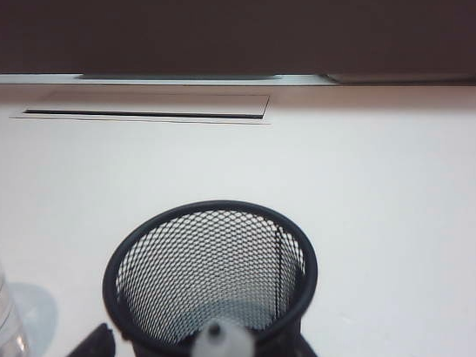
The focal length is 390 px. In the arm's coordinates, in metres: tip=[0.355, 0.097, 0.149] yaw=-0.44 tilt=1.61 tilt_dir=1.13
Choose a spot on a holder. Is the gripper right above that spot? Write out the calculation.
Holder: pixel (210, 274)
Spot straight below the gripper: below the image
Offset right in the image ≈ -0.012 m
Offset up in the image ≈ 0.107 m
Image right, in the arm's axes = (cos(yaw), sin(yaw)) = (cos(-0.44), sin(-0.44)) = (0.905, -0.426)
Image up, in the arm's axes = (-sin(yaw), cos(yaw)) = (0.426, 0.905)
Move = offset right × image right + offset up × image up = -0.012 × (0.905, -0.426) + 0.107 × (0.426, 0.905) = (0.035, 0.102) m
New position = tip + move = (0.355, 0.097) + (0.035, 0.102) = (0.390, 0.199) m
Distance to move = √(0.035² + 0.102²) = 0.108 m
Lined up (within 0.02 m)? 0.108 ≥ 0.02, so no
